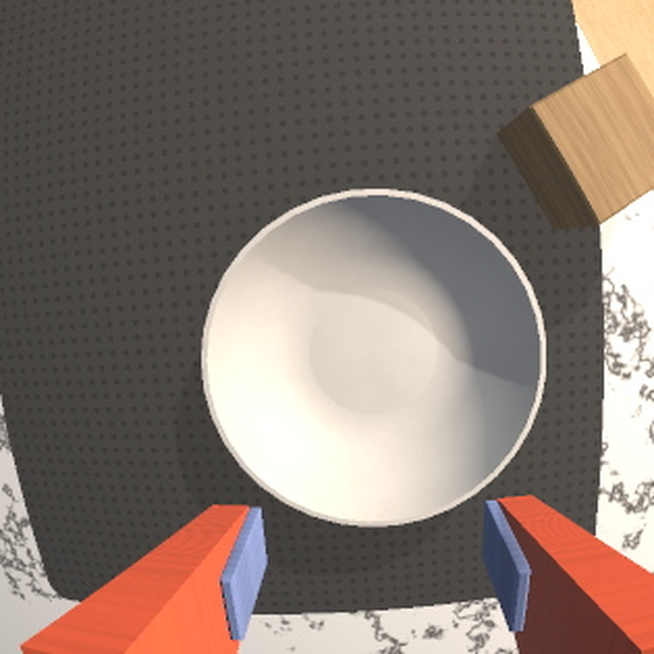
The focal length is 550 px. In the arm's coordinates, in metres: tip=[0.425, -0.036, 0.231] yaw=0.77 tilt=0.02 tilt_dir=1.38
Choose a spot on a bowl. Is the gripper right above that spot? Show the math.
Bowl: at (374, 358)
Spot straight below the gripper: (363, 347)
Gap right in the image: about 0.006 m
Gap up in the image: about -0.006 m
Image right, in the arm's axes = (cos(yaw), sin(yaw)) = (cos(0.77), sin(0.77)) = (0.718, 0.696)
Image up, in the arm's axes = (-sin(yaw), cos(yaw)) = (-0.696, 0.718)
Move = gap right * image right + gap up * image up = 0.006 * (0.718, 0.696) + (-0.006) * (-0.696, 0.718) = (0.008, 0.000) m
New position = tip + move = (0.425, -0.036) + (0.008, 0.000) = (0.433, -0.036) m
Distance to move = sqrt(0.008^2 + 0.000^2) = 0.008 m
Lined up (within 0.02 m)? 0.008 < 0.02, so yes
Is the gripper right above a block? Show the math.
Block: at (594, 146)
Spot straight below the gripper: (363, 347)
Gap right in the image: about 0.110 m
Gap up in the image: about 0.099 m
Image right, in the arm's axes = (cos(yaw), sin(yaw)) = (cos(0.77), sin(0.77)) = (0.718, 0.696)
Image up, in the arm's axes = (-sin(yaw), cos(yaw)) = (-0.696, 0.718)
Move = gap right * image right + gap up * image up = 0.110 * (0.718, 0.696) + 0.099 * (-0.696, 0.718) = (0.010, 0.148) m
New position = tip + move = (0.425, -0.036) + (0.010, 0.148) = (0.435, 0.112) m
Distance to move = sqrt(0.010^2 + 0.148^2) = 0.148 m
Lined up (within 0.02 m)? 0.148 >= 0.02, so no
